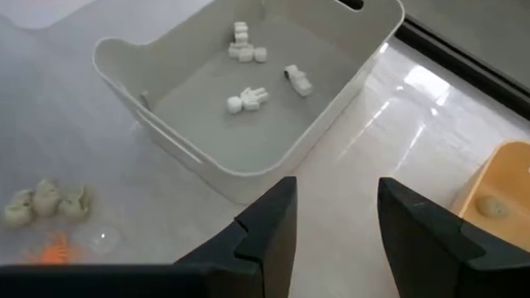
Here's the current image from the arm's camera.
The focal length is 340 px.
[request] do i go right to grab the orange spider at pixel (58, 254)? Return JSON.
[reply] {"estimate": false}
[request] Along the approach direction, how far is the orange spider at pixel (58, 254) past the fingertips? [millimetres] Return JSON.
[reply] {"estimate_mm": 78}
